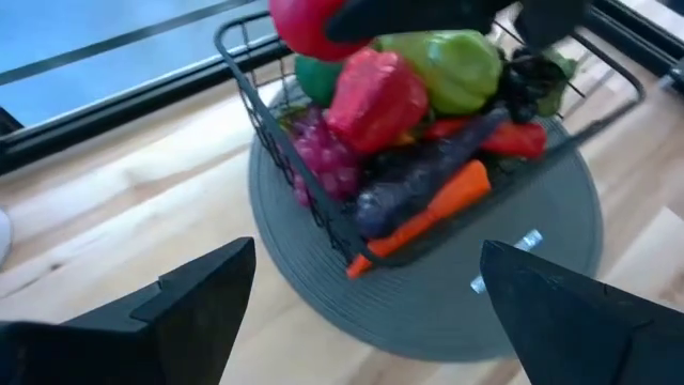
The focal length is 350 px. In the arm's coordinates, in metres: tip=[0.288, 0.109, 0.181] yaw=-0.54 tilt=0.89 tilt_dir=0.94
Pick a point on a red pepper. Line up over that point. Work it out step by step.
Red pepper: at (373, 96)
Spot straight below the gripper: (330, 342)
Offset right in the picture ≈ 0.018 m
Offset up in the picture ≈ 0.144 m
Picture right, in the arm's axes = (cos(yaw), sin(yaw)) = (cos(-0.54), sin(-0.54)) = (0.858, -0.514)
Picture up, in the arm's axes = (-sin(yaw), cos(yaw)) = (0.514, 0.858)
Move = offset right × picture right + offset up × picture up = 0.018 × (0.858, -0.514) + 0.144 × (0.514, 0.858) = (0.089, 0.114) m
Target = tip + move = (0.288, 0.109) + (0.089, 0.114) = (0.377, 0.223) m
Distance to move = √(0.089² + 0.114²) = 0.145 m
Lined up before moving (within 0.02 m)? 0.145 ≥ 0.02, so no
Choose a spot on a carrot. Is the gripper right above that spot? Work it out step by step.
Carrot: at (429, 209)
Spot straight below the gripper: (330, 342)
Offset right in the picture ≈ 0.071 m
Offset up in the picture ≈ 0.092 m
Picture right, in the arm's axes = (cos(yaw), sin(yaw)) = (cos(-0.54), sin(-0.54)) = (0.858, -0.514)
Picture up, in the arm's axes = (-sin(yaw), cos(yaw)) = (0.514, 0.858)
Move = offset right × picture right + offset up × picture up = 0.071 × (0.858, -0.514) + 0.092 × (0.514, 0.858) = (0.108, 0.042) m
Target = tip + move = (0.288, 0.109) + (0.108, 0.042) = (0.396, 0.151) m
Distance to move = √(0.108² + 0.042²) = 0.116 m
Lined up (within 0.02 m)? 0.116 ≥ 0.02, so no
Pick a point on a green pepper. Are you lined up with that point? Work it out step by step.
Green pepper: at (449, 70)
Spot straight below the gripper: (330, 342)
Offset right in the picture ≈ 0.077 m
Offset up in the picture ≈ 0.178 m
Picture right, in the arm's axes = (cos(yaw), sin(yaw)) = (cos(-0.54), sin(-0.54)) = (0.858, -0.514)
Picture up, in the arm's axes = (-sin(yaw), cos(yaw)) = (0.514, 0.858)
Move = offset right × picture right + offset up × picture up = 0.077 × (0.858, -0.514) + 0.178 × (0.514, 0.858) = (0.158, 0.113) m
Target = tip + move = (0.288, 0.109) + (0.158, 0.113) = (0.446, 0.222) m
Distance to move = √(0.158² + 0.113²) = 0.194 m
Lined up (within 0.02 m)? 0.194 ≥ 0.02, so no
